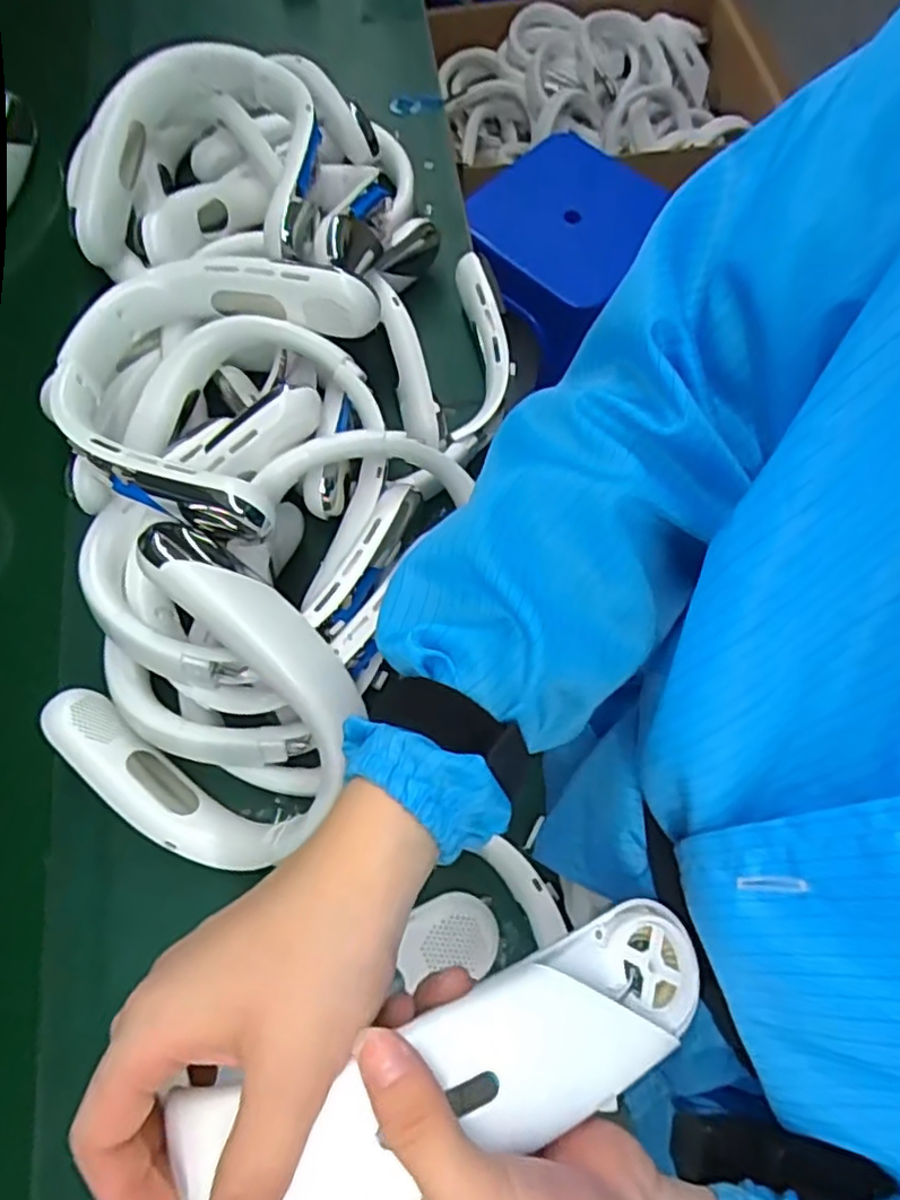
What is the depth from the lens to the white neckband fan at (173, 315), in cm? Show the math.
Edge pixels: (293, 265), (117, 474)
Real span across the line of sight ≈ 18.8 cm
Span in pixels = sqrt((293 - 117)^2 + (474 - 265)^2) = 273 px
Focal length ≈ 730 px
Depth = focal length * real span / span in pixels = 730 * 18.8 / 273 = 50.3 cm
